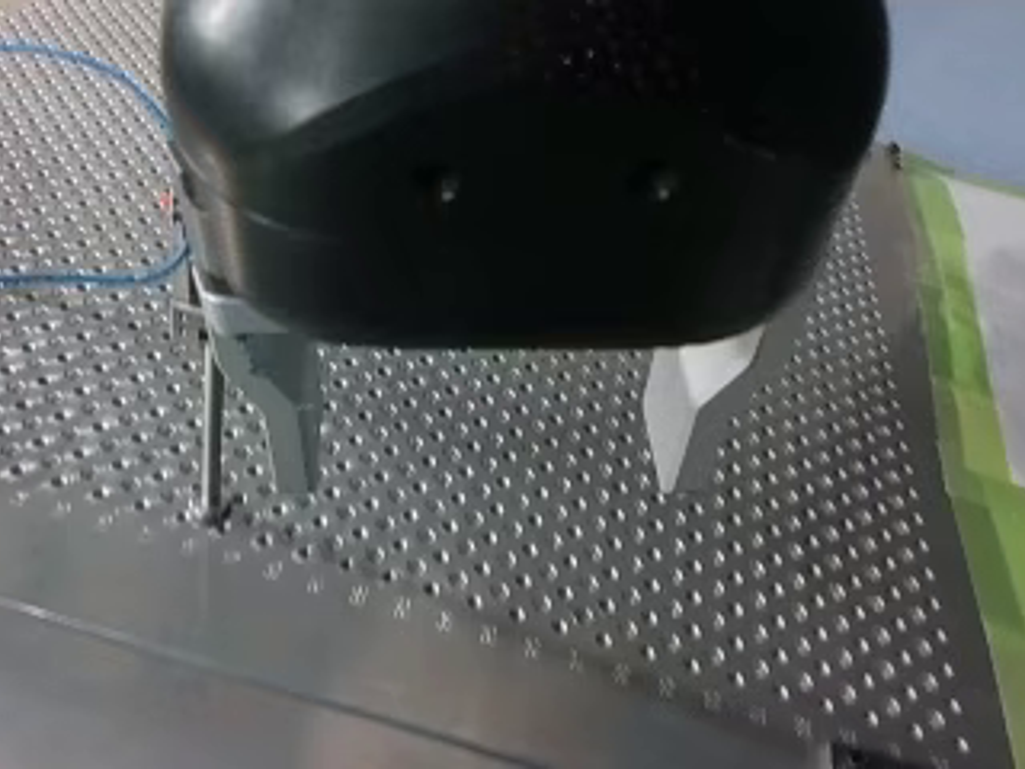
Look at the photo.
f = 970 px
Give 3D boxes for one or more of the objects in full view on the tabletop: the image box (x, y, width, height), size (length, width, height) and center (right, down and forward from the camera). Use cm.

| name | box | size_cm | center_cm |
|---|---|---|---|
| metal post | [202, 340, 25, 182] | [1.9, 0.8, 8.0] | [-13.4, 2.7, 42.0] |

